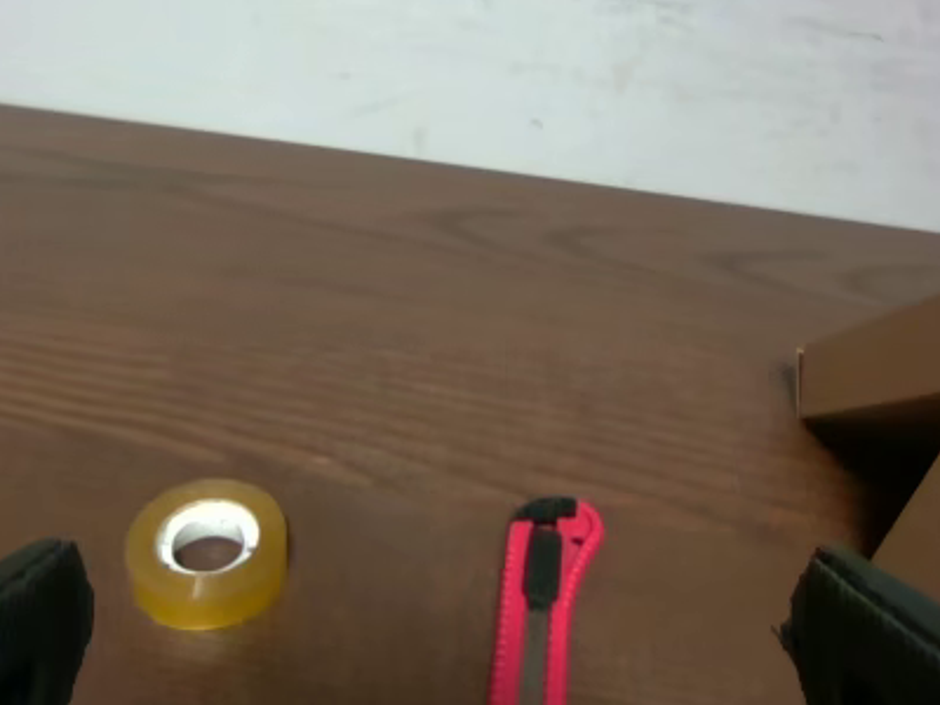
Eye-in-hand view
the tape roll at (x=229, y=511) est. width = 0.056 m
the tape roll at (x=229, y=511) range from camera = 0.288 m
